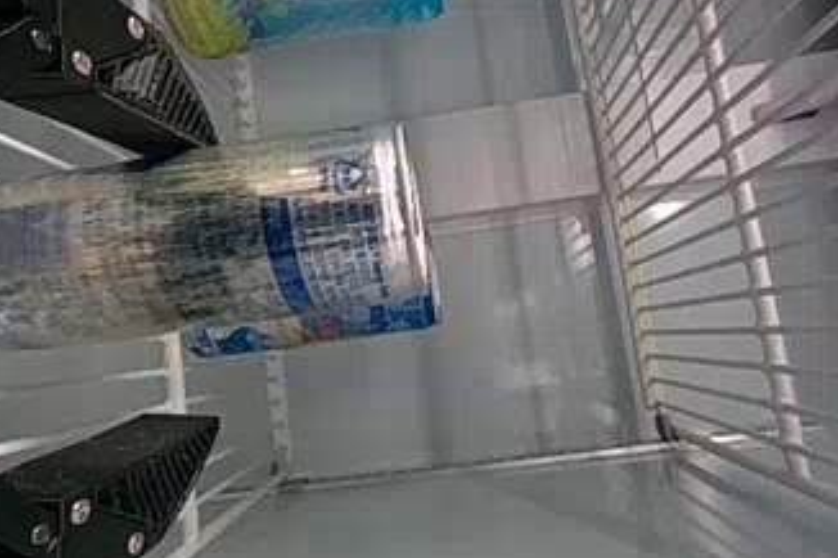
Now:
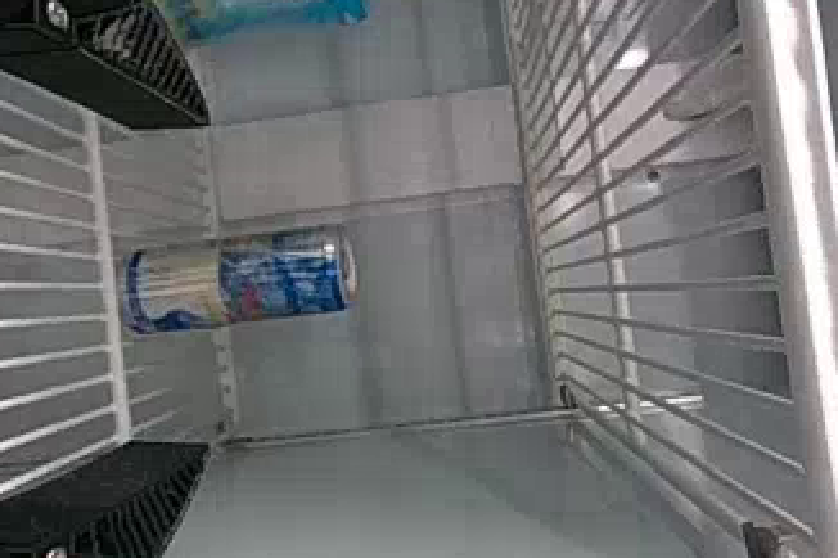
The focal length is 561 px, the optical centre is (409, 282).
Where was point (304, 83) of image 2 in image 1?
[359, 98]
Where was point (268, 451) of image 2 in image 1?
[330, 495]
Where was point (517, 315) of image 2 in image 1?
[598, 339]
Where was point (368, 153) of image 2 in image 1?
[431, 166]
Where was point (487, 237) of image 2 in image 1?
[561, 255]
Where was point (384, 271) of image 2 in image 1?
[449, 294]
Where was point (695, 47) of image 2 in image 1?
[780, 48]
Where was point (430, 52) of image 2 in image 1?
[492, 63]
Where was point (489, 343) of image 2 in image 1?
[568, 371]
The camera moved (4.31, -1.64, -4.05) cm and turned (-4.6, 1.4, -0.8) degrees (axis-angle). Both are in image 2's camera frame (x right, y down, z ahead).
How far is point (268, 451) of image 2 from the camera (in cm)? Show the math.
In image 1: (330, 495)
Lens distortion: small
Corrected for the turn = (330, 495) rotated by (4.6, -1.4, 0.8) degrees = (316, 444)
Shift in x = 316 - 268 = 48 px
Pixels from centre = 316 - 409 = -93 px
Depth = (focal length × move right - pixels from centre × move ahead) / shift = (561 × 4.31 - (-93) × (-4.05)) / 48 = (2417.91 - 376.65) / 48 = 2041.26 / 48 = 42.5 cm
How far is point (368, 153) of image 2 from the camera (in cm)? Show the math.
In image 1: (431, 166)
Lens distortion: small
Corrected for the turn = (431, 166) rotated by (4.6, -1.4, 0.8) degrees = (420, 118)
Shift in x = 420 - 368 = 52 px
Pixels from centre = 420 - 409 = 11 px
Depth = (focal length × move right - pixels from centre × move ahead) / shift = (561 × 4.31 - 11 × (-4.05)) / 52 = (2417.91 - (-44.55)) / 52 = 2462.46 / 52 = 47.4 cm
